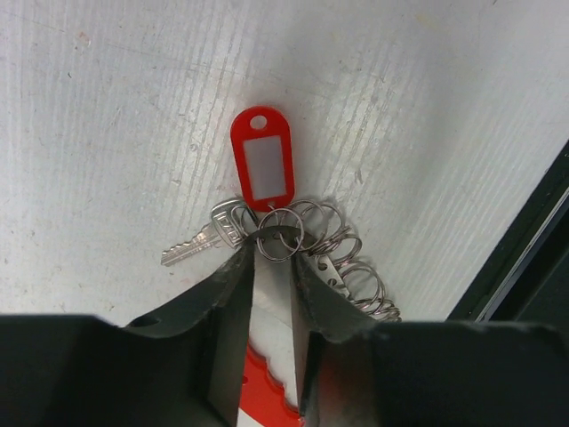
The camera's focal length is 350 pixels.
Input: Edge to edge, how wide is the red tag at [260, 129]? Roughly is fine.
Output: Around 1 inch
